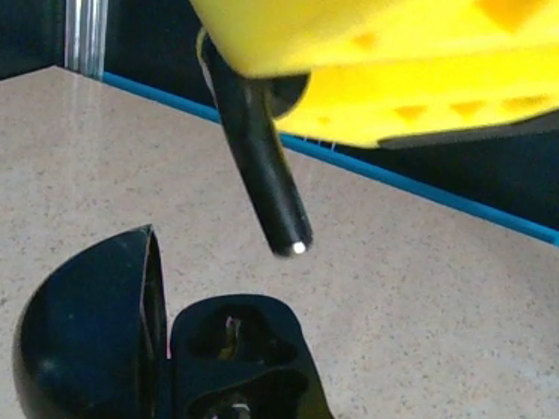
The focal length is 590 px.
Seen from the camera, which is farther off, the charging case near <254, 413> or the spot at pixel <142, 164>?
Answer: I'd go with the spot at pixel <142, 164>.
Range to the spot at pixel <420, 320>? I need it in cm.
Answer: I'd say 45.2 centimeters.
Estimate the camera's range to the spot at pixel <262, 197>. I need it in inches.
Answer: I'd say 2.9 inches.
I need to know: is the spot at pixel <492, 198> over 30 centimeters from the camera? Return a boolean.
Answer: true
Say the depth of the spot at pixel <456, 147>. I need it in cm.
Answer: Its depth is about 68.5 centimeters.
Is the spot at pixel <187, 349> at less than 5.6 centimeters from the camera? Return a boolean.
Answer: false
